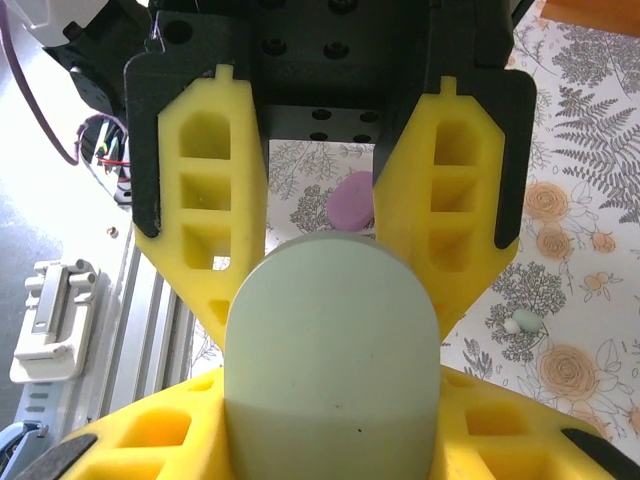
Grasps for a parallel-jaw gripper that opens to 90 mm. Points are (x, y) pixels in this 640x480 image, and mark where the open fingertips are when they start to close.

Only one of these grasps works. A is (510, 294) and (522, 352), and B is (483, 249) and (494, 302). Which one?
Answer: A

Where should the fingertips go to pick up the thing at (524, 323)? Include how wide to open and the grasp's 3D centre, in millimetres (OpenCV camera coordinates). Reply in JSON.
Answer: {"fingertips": [[516, 291], [527, 356]], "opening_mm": 53, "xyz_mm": [160, 67, 312]}

